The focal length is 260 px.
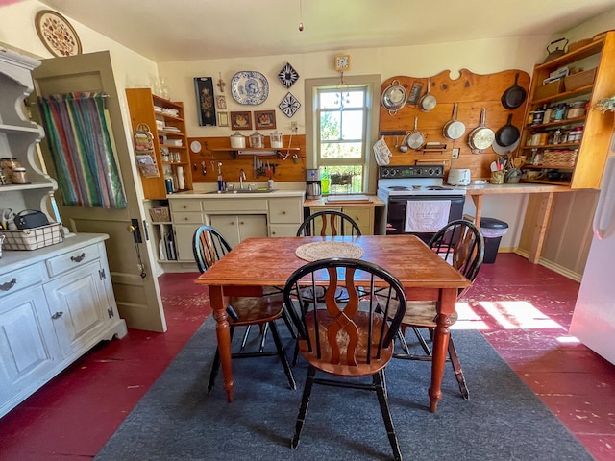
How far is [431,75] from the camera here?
3068mm

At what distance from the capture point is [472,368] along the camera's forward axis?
1.62 metres

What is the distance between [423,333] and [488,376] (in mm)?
464

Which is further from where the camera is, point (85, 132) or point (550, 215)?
point (550, 215)

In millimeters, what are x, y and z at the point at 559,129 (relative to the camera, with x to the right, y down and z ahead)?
(2702, -1086, 2807)

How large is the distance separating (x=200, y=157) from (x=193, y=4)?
172 cm

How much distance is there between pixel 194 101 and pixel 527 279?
4.33 meters

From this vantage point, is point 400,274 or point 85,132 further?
point 85,132

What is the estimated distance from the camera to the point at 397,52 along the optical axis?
3035mm

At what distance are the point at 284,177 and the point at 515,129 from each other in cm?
284

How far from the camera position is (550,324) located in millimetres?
2008

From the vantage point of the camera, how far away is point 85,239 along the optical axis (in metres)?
1.70

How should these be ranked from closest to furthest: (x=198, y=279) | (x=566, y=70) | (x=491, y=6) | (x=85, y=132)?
(x=198, y=279)
(x=85, y=132)
(x=491, y=6)
(x=566, y=70)

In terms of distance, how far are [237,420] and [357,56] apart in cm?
359

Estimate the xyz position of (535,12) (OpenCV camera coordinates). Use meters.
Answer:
(2.05, -1.96, 2.36)

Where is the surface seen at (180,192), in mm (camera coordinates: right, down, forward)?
(-1577, -470, 3246)

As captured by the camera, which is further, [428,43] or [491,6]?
[428,43]

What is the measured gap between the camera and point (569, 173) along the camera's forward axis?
2.77 meters

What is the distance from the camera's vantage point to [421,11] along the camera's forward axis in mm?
2240

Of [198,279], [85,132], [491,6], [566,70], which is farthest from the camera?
[566,70]

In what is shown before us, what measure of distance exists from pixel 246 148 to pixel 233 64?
1.00 m

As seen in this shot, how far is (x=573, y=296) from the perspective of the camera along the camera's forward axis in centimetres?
238

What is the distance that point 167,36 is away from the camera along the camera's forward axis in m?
2.54
